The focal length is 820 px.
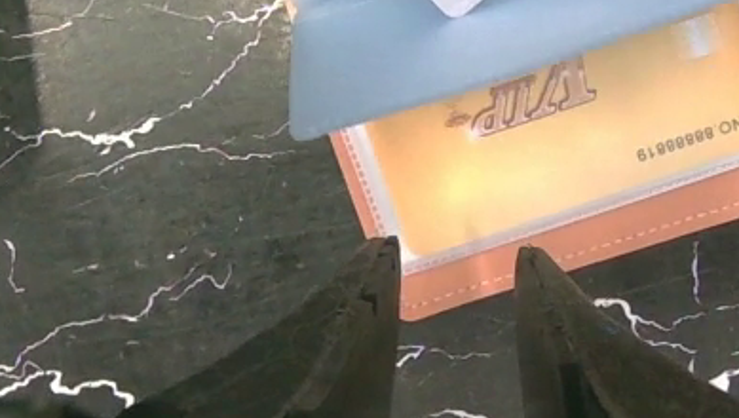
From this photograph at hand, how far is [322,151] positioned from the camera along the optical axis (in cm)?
19.4

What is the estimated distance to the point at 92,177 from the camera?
0.652ft

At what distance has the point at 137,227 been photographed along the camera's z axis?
0.202m

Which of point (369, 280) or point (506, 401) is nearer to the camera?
point (369, 280)

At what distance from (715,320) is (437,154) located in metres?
0.085

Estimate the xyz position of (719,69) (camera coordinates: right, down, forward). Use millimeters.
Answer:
(75, -30, 167)

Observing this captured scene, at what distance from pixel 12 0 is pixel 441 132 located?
0.326ft

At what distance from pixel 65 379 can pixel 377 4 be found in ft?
0.405

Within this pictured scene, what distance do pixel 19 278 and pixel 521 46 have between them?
0.138 meters

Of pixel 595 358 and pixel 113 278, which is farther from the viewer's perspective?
pixel 113 278

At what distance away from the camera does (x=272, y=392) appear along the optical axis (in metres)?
0.083

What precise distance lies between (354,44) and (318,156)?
0.161ft

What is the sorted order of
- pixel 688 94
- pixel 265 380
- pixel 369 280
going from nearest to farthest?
pixel 265 380
pixel 369 280
pixel 688 94

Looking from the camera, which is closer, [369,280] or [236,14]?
[369,280]

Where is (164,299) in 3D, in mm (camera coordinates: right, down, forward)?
(-48, 21, 206)

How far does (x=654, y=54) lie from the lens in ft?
0.544

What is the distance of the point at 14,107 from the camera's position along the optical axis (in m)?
0.195

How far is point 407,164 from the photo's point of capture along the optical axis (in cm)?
18.1

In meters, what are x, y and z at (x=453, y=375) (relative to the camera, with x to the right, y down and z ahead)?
(0.022, 0.041, 0.208)

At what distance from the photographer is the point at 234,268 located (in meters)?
0.203

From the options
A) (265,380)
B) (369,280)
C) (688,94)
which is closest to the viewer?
(265,380)

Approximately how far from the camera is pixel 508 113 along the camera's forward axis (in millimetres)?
174

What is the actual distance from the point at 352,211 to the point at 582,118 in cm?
5.9
